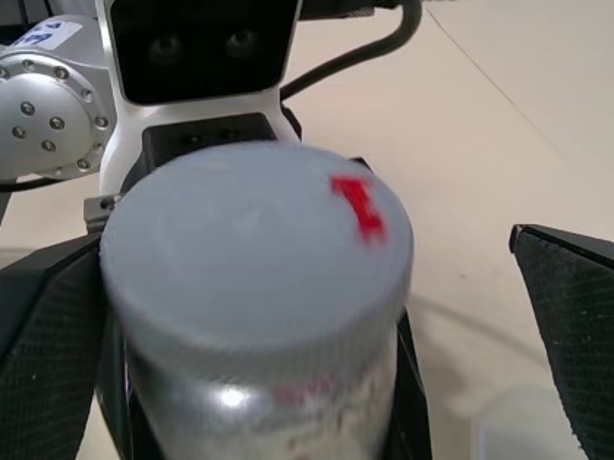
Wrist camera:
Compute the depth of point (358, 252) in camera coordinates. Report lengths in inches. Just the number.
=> 3
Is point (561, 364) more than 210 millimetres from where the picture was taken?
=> No
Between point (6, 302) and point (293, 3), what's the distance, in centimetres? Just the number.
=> 9
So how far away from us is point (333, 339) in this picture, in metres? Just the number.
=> 0.08
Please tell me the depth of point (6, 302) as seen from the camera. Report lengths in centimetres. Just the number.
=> 7
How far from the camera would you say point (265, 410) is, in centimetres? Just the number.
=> 8
